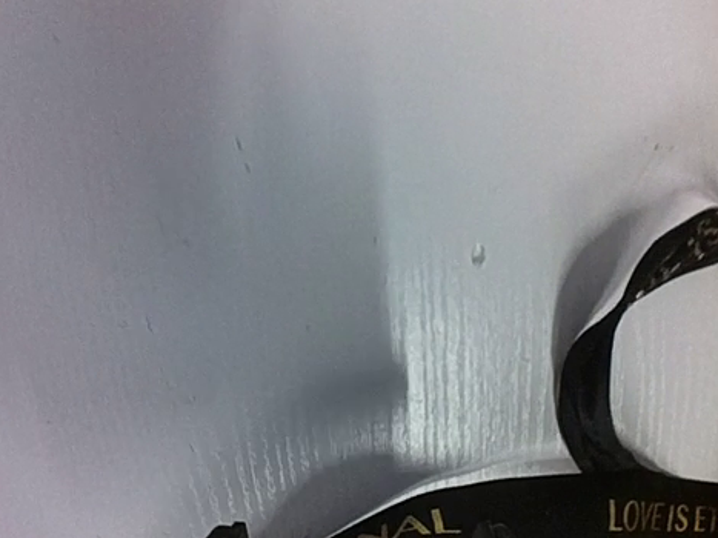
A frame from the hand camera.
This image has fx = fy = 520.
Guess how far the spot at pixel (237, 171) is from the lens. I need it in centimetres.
11.7

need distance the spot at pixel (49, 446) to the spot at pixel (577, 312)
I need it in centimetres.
14.9

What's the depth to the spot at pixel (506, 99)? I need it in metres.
0.121

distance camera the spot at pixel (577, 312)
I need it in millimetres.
132

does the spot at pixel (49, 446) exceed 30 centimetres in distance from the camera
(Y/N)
N

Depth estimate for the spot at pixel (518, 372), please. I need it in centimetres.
13.2

